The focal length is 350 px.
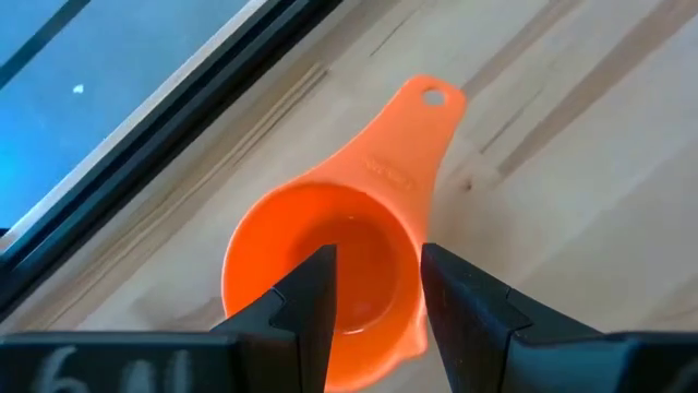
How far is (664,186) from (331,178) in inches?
6.36

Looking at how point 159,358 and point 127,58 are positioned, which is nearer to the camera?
point 159,358

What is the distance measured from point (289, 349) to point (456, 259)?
0.184ft

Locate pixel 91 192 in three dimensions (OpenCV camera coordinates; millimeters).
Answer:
(-160, -4, 215)

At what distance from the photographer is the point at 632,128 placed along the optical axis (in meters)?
0.17

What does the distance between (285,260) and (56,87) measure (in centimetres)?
117.9

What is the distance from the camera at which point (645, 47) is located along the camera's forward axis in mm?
176

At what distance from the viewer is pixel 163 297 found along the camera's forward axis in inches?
8.13

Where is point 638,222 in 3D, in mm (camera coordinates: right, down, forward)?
(139, 11, 168)

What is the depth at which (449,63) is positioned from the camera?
191 mm

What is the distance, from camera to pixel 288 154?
20.2 cm

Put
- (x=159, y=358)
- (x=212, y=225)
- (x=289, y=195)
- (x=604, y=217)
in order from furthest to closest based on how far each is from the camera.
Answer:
(x=212, y=225)
(x=604, y=217)
(x=289, y=195)
(x=159, y=358)

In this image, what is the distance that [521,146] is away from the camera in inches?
7.12

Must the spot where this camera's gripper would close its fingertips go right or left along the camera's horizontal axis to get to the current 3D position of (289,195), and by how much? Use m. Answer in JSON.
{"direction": "left", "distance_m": 0.036}

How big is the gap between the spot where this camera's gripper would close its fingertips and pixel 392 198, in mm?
33

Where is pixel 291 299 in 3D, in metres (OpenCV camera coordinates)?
(-0.012, 0.020, 0.069)

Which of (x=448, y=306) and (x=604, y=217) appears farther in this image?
(x=604, y=217)

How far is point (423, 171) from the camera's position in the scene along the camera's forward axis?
136 millimetres

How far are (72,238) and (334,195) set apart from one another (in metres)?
0.18

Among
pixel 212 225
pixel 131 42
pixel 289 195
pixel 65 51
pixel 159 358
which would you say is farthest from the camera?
pixel 65 51

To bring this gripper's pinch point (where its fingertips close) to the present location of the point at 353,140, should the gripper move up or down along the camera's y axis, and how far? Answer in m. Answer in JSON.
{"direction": "up", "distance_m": 0.043}

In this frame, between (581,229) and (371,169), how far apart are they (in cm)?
11.4

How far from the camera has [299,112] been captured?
203 millimetres

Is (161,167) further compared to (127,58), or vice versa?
(127,58)

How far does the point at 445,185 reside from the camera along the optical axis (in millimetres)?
185

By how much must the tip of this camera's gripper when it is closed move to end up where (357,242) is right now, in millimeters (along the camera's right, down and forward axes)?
(-7, 3, 74)

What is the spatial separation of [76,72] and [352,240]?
45.28 inches
